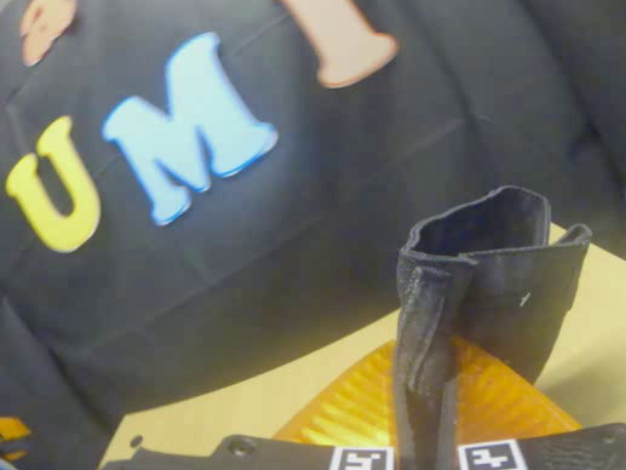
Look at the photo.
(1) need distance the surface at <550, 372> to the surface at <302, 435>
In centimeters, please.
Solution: Around 35.5 centimeters.
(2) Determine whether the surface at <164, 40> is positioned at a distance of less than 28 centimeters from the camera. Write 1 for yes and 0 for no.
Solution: 0
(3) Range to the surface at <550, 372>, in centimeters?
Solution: Approximately 32.6 centimeters.
